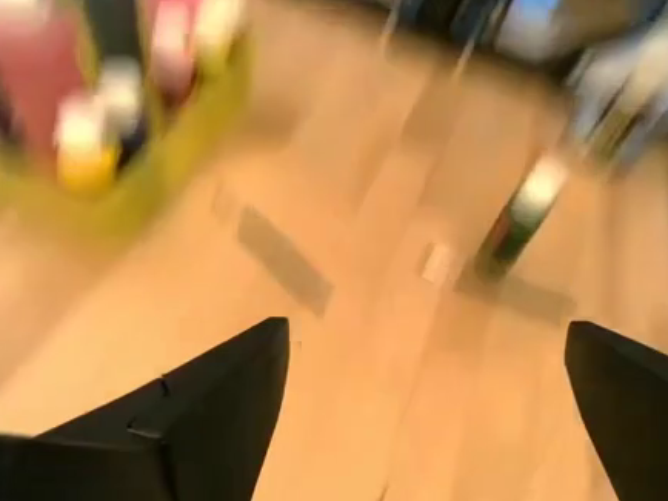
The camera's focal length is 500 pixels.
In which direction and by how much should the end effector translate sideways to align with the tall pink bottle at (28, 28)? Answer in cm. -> left 21.8
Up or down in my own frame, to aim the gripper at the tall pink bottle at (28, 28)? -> up
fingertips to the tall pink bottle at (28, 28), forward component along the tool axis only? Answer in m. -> 0.220
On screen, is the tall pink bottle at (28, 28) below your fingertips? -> no
